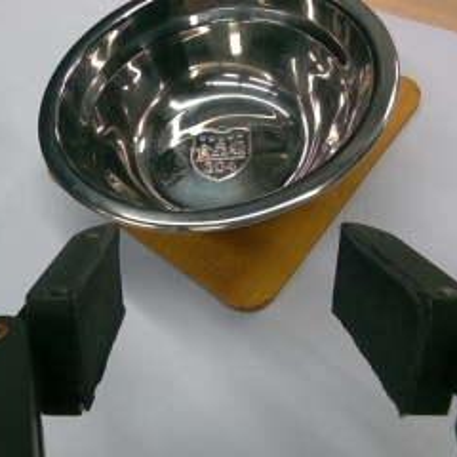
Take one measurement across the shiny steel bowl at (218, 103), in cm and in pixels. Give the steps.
True size ≈ 13.0 cm
Opposite edges: (40, 115), (387, 115)
Size in the image = 387 - 40 = 347 px
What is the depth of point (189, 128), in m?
0.20
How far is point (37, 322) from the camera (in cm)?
7.0
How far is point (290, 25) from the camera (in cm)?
18.5
